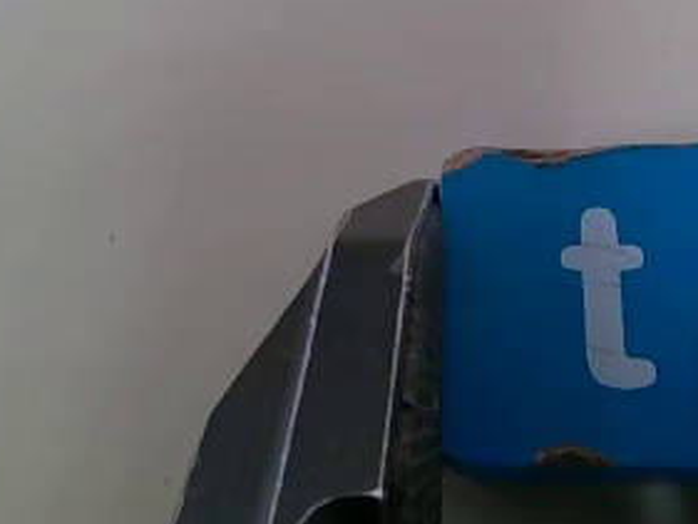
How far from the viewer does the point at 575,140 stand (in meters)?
0.11

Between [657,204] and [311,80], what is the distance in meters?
0.04

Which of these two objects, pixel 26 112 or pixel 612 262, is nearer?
pixel 612 262

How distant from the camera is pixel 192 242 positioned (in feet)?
0.36

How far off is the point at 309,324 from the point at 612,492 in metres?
0.04

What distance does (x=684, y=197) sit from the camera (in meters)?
0.10

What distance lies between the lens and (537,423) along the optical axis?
89mm

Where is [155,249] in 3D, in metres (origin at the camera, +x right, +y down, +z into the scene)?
(-0.021, -0.002, 0.111)

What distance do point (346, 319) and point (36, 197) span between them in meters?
0.06

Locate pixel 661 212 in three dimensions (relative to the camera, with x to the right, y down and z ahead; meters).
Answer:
(0.031, -0.005, 0.095)

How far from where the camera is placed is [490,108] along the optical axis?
112 millimetres

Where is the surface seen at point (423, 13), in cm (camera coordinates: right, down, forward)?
(0.9, -3.1, 11.9)

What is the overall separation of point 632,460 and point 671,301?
16 millimetres

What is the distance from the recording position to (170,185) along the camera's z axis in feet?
0.37

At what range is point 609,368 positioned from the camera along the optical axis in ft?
0.30

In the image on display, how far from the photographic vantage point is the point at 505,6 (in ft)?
0.39

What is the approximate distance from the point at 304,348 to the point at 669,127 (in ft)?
0.18

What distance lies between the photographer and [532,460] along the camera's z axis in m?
0.09
